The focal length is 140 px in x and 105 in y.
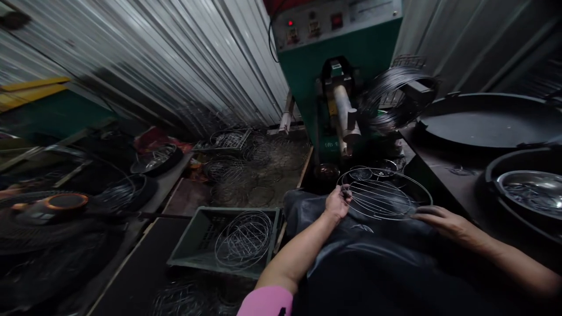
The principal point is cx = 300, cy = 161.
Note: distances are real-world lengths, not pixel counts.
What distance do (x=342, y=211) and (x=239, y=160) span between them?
1.19m

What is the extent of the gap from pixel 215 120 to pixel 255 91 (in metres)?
0.53

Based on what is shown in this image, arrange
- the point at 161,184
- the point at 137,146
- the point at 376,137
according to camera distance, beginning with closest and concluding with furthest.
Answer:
the point at 376,137, the point at 161,184, the point at 137,146

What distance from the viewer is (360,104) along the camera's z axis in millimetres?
502

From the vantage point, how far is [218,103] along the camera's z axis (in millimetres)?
1294

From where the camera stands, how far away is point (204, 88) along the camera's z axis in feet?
3.84

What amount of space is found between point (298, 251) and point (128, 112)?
2381 mm

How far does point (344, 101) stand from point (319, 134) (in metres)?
0.32

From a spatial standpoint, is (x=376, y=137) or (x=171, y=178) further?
(x=171, y=178)

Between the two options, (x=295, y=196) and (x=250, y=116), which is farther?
(x=250, y=116)

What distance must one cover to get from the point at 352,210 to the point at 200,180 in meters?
1.34

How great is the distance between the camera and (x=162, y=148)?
1.34 metres

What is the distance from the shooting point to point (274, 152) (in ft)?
4.64

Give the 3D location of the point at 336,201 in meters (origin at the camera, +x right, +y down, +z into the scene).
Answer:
(0.102, 0.153, 0.396)

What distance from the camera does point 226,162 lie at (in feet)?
4.38

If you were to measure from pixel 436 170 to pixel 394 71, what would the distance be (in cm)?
50.1

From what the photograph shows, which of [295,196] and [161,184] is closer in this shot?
[295,196]

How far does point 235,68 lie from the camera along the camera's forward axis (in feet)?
3.32

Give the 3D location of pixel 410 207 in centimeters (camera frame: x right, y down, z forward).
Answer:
(32.8, 18.8, 41.6)

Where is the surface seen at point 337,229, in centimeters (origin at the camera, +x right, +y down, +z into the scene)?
(12.0, 29.5, 45.1)

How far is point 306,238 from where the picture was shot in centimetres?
33.1

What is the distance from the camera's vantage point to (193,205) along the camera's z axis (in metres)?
1.16

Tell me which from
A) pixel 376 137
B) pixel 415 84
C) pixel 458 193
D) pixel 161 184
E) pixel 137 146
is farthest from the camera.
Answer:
pixel 137 146
